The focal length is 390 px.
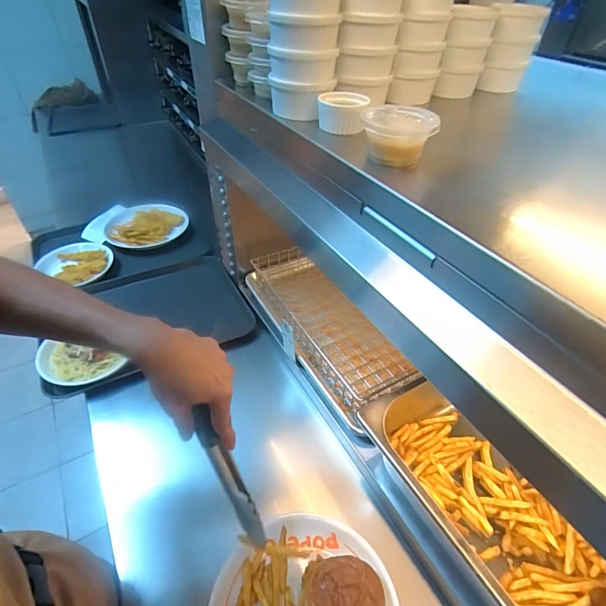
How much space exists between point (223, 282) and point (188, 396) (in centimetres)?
53.3

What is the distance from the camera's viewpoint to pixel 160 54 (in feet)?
4.486

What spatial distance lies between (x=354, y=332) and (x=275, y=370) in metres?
0.182

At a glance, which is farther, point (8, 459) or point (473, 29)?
point (8, 459)

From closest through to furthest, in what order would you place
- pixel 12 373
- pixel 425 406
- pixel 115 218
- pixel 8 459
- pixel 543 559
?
pixel 543 559 → pixel 425 406 → pixel 115 218 → pixel 8 459 → pixel 12 373

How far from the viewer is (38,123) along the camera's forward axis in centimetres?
170.5

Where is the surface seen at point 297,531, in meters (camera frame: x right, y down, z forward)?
(-0.008, 0.312, 0.530)

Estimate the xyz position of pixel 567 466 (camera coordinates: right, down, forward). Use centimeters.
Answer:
(15.5, 9.6, 22.8)

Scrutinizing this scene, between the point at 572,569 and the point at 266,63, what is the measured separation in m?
0.725

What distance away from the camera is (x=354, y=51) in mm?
460

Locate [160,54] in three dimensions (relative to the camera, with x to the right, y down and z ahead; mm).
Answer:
(-501, -875, 1367)

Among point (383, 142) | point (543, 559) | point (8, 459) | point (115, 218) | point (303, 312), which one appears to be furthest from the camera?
point (8, 459)

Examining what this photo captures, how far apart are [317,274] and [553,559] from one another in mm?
629

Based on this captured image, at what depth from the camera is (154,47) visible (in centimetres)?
138.4

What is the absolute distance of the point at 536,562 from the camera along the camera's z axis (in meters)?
0.485

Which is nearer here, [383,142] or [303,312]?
[383,142]

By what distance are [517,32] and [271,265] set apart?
0.575 meters

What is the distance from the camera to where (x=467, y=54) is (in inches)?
20.92

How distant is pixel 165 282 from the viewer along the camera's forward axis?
0.919 meters

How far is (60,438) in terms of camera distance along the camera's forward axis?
1.486 m

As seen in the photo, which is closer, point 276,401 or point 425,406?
point 425,406

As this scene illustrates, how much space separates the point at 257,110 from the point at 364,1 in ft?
0.575

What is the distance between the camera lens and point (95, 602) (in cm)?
41.8
